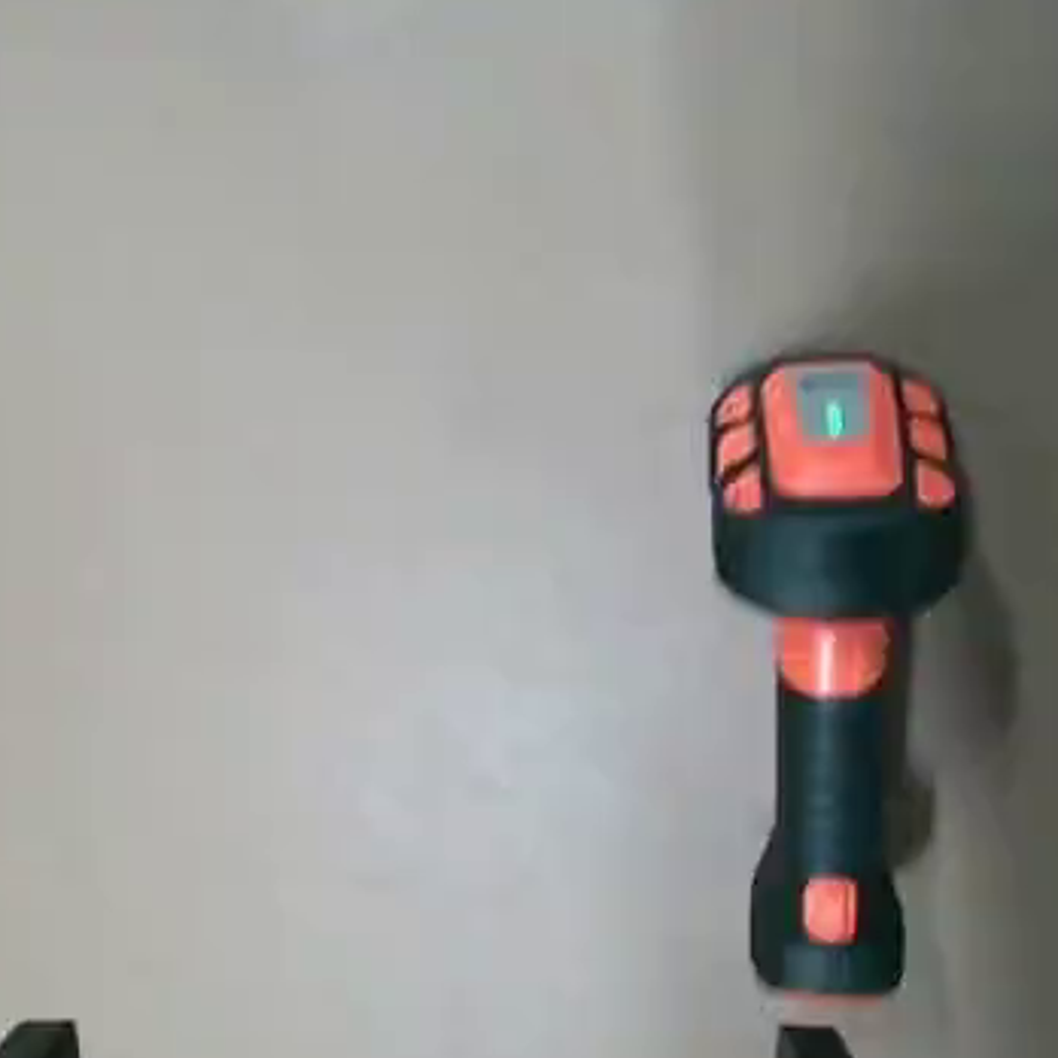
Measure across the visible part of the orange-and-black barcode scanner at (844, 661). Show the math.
Actual span ≈ 19.5 cm
Endpoints: (833, 358), (857, 996)
Apparent span = sqrt((857 - 833)^2 + (996 - 358)^2) = 638 px
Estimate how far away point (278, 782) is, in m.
0.465
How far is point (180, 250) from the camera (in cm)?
41.9
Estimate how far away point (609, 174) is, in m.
0.384
